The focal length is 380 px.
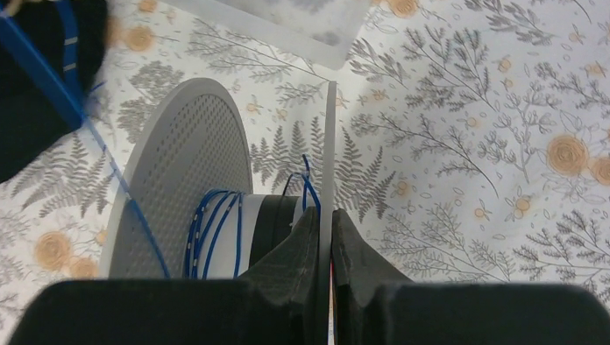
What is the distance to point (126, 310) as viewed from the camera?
0.109 feet

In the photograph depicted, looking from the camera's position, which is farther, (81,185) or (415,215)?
(81,185)

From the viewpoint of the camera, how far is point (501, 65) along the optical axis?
0.368 m

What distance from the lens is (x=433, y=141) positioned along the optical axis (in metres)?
0.370

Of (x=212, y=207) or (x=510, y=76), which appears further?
(x=510, y=76)

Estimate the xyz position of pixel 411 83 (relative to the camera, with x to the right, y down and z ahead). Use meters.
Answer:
(0.108, -0.090, 0.377)

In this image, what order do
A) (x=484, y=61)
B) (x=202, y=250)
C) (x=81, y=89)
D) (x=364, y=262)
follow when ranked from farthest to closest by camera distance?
(x=81, y=89)
(x=484, y=61)
(x=202, y=250)
(x=364, y=262)

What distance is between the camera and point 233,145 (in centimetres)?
21.3

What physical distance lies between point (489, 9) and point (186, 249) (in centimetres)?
37.6

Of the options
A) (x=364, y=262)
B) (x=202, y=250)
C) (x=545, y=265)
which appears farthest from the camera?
(x=545, y=265)

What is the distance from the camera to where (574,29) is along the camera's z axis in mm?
363

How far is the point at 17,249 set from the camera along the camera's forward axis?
0.411m

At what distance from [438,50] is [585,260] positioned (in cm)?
24.9

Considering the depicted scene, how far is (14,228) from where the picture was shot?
1.356ft

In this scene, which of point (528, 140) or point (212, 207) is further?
point (528, 140)

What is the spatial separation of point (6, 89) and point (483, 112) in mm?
475

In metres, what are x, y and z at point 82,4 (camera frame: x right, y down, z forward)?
(-0.231, -0.175, 0.406)

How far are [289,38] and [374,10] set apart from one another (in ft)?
0.307

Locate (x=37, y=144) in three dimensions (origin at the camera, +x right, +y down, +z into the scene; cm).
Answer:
(-26.7, -2.8, 39.3)

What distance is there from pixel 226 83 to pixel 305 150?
0.109 m

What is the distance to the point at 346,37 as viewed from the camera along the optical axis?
1.277 ft

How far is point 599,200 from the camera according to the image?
13.59 inches

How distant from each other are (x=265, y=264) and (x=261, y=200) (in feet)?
0.339
